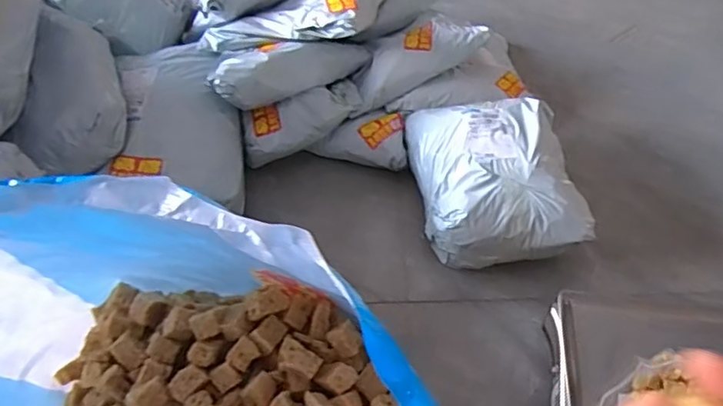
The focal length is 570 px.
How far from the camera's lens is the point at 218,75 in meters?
1.002

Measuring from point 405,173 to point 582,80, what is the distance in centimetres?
49.4

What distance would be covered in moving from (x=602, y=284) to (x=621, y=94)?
0.506 metres

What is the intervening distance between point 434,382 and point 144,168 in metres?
0.602

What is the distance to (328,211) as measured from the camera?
1135 millimetres

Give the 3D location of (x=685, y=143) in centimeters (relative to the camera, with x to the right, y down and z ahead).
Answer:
(68.2, -12.5, 121.0)

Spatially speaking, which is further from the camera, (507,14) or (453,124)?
(507,14)

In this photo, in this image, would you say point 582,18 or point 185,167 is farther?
point 582,18

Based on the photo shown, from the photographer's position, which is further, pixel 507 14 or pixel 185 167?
pixel 507 14

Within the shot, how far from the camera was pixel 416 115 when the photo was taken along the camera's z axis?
1.072 m

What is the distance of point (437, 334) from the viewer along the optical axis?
0.941 meters

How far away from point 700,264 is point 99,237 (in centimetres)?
97.4

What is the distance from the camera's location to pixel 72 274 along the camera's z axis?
17.27 inches

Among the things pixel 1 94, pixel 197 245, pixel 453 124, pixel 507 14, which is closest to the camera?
pixel 197 245

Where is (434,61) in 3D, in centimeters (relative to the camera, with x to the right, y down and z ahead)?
(13.8, -27.0, 109.5)

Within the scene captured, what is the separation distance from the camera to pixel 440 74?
1.128 m

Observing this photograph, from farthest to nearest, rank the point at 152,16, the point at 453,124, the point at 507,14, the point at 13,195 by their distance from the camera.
the point at 507,14 > the point at 152,16 > the point at 453,124 > the point at 13,195

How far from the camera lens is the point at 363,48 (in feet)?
3.753

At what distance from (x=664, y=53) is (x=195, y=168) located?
1067mm

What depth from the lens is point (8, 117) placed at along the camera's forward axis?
0.853 m

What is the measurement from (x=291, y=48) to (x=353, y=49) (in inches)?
5.45

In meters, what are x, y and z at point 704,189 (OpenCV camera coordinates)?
(0.685, -0.027, 1.148)

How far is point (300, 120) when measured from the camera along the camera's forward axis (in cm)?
107.6
